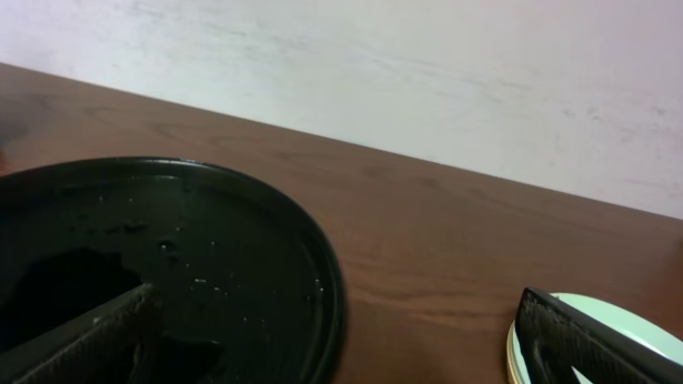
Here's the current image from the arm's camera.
> Roughly how far is the surface at (149,128) from the surface at (435,119) in the actual scene, in cm? Answer in a sentence.
The actual distance between the surface at (149,128) and the surface at (435,119) is close to 45.8 cm.
> From where this photo was taken, how far away is the surface at (265,180), in cm? Answer in a sentence.
From the lens, the surface at (265,180) is about 48.1 cm away.
> is the surface at (149,128) closer than 130 cm to the camera
Return a boolean.
True
> Which sits further from the lens, the surface at (212,235) or the surface at (504,201)? Answer in a sentence.
Of the surface at (504,201) and the surface at (212,235), the one farther from the camera is the surface at (504,201).
> Distance of the surface at (435,119) from the lens, in cm? Answer in a sentence.
From the viewpoint of this photo, the surface at (435,119) is 60.1 cm away.
> Find out if the surface at (442,228) is farther than 20 cm from the camera
Return a boolean.
True
> Where along the depth axis is the surface at (598,34), counting from the camera, in cm? Answer in a sentence.
The distance between the lens and the surface at (598,34) is 50.9 cm.
> what's the real distance the surface at (442,228) to the surface at (265,180)
[cm] Answer in a sentence.
The Euclidean distance from the surface at (442,228) to the surface at (265,180) measures 23.9 cm.
